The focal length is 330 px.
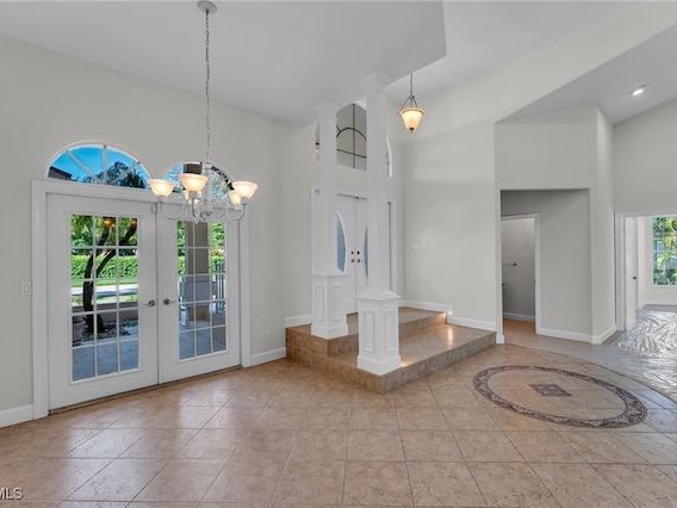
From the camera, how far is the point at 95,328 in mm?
3096

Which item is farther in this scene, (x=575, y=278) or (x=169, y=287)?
(x=575, y=278)

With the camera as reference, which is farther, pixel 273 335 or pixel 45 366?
pixel 273 335

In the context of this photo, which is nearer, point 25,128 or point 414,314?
point 25,128

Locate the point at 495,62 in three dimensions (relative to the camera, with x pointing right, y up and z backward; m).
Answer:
(2.29, 2.81, -5.04)

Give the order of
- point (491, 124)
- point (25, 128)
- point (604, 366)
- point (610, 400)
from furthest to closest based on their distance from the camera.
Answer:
point (491, 124) → point (604, 366) → point (610, 400) → point (25, 128)

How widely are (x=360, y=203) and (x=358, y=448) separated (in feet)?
12.9

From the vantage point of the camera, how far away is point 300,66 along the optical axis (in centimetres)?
319

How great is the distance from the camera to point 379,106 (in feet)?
11.4

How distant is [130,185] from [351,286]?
11.1 feet

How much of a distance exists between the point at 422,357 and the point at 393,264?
7.84 ft

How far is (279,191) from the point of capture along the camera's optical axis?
443 cm

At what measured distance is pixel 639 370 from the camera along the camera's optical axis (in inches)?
160

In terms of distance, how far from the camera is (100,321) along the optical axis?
312 cm

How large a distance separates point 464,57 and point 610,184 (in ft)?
11.1

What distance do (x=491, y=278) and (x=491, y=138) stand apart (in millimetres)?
2113

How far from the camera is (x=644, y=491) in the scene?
2.00 meters

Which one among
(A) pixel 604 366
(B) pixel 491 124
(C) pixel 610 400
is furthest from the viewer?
(B) pixel 491 124

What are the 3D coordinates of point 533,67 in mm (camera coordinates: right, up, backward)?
(2705, 2603, -4809)

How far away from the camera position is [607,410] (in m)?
3.02

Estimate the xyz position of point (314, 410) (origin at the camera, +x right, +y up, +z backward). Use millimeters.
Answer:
(-224, -1391, -2953)

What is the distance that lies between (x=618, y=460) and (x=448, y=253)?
3692 mm

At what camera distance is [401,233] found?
626 centimetres
